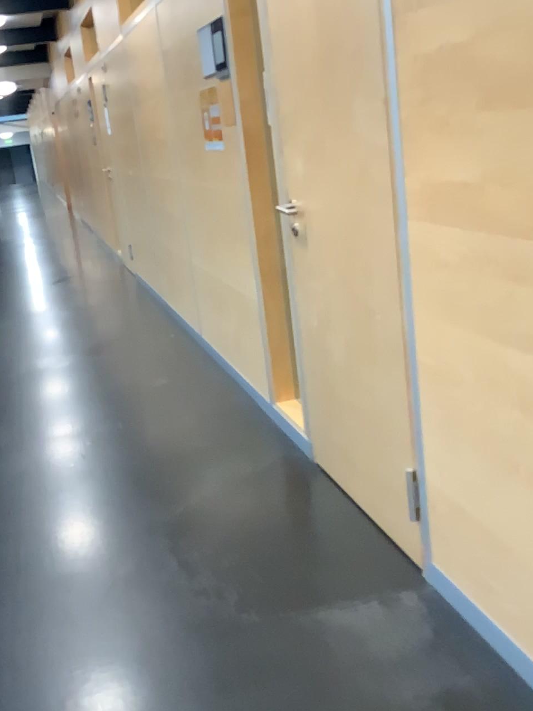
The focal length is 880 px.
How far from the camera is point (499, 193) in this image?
6.07 feet

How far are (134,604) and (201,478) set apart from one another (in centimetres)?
93

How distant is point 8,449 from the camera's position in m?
4.10

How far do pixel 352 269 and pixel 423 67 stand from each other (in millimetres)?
798

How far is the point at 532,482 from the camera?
6.34 ft

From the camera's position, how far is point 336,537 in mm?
2930

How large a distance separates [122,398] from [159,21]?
80.5 inches

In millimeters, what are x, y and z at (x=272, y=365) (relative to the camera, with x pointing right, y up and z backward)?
(28, -43, -3901)

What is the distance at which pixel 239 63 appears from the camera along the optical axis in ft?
12.2

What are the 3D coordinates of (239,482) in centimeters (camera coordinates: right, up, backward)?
(-11, -50, -346)

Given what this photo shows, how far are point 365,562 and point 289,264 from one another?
4.07 ft

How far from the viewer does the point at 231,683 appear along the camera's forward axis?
223cm

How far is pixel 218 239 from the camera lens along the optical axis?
14.5 ft

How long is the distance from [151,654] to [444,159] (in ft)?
4.89

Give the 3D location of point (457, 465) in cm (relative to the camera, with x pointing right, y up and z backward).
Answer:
(49, -28, -230)

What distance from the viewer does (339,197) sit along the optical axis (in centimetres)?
272

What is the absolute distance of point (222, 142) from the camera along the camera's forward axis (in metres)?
4.09

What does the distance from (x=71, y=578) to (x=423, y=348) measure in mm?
1370
